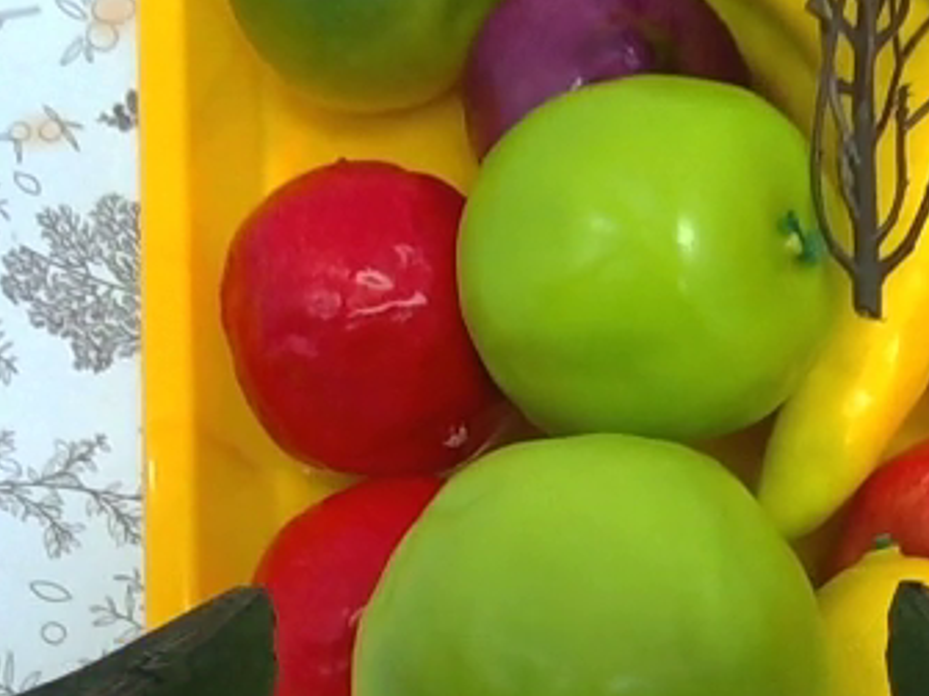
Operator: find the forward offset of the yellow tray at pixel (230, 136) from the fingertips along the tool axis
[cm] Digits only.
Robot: 16.8
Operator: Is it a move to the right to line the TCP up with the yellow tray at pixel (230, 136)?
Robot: No
